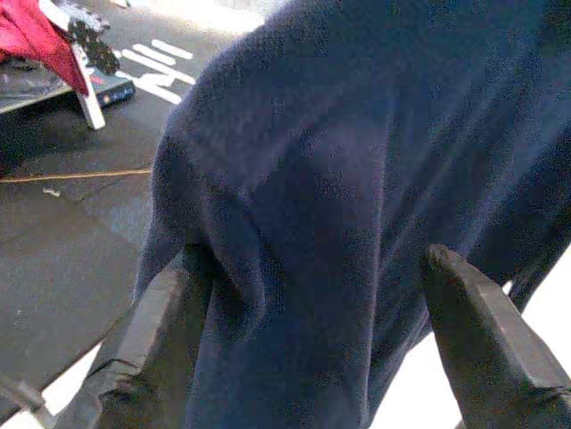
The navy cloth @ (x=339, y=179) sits 8.4 cm from the camera.
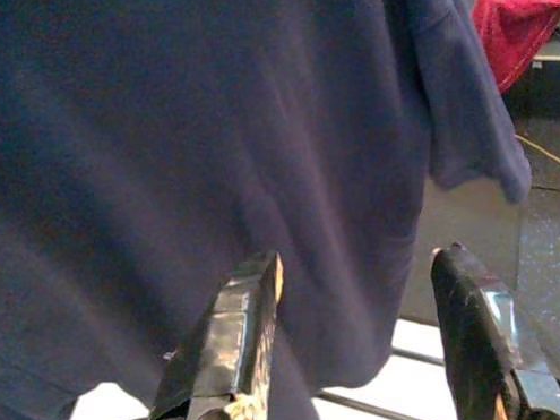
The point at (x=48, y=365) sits 25.8 cm from the camera.
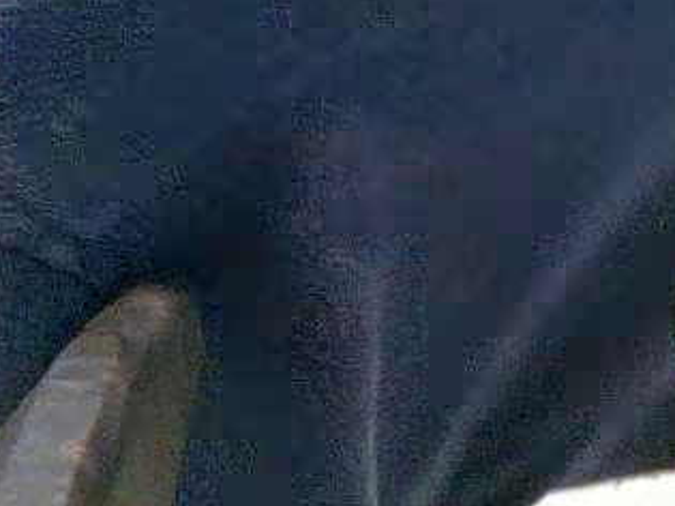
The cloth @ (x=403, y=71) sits 10.8 cm from the camera.
